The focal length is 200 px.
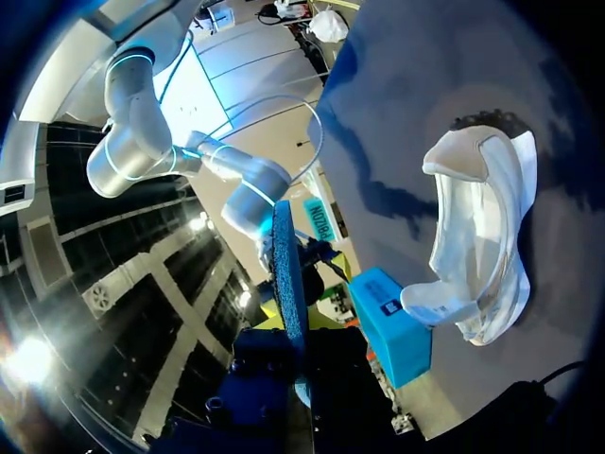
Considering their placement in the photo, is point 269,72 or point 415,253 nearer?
point 415,253

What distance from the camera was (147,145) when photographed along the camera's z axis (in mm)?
236

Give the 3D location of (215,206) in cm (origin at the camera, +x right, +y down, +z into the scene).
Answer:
(-97.5, -28.5, 211.1)

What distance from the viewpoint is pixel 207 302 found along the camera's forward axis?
5.48 metres

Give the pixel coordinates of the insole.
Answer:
[288, 273]

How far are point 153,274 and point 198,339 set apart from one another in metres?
2.12

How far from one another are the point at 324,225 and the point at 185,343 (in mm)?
4791

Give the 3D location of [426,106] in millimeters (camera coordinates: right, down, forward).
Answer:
(169, -168, 189)

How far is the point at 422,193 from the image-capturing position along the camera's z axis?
302 mm

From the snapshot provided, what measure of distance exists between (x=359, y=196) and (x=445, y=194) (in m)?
0.49

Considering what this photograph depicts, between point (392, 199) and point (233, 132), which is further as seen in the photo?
point (233, 132)

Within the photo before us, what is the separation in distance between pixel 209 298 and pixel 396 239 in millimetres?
6409

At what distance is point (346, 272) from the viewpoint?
0.23m

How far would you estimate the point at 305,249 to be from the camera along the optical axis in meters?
0.33

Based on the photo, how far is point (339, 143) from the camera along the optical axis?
57.7 cm

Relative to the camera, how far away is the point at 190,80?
1129 millimetres

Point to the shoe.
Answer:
[483,235]

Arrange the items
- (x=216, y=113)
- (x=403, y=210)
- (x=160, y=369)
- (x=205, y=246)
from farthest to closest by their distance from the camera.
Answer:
(x=205, y=246), (x=160, y=369), (x=216, y=113), (x=403, y=210)

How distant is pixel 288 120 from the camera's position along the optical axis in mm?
1863
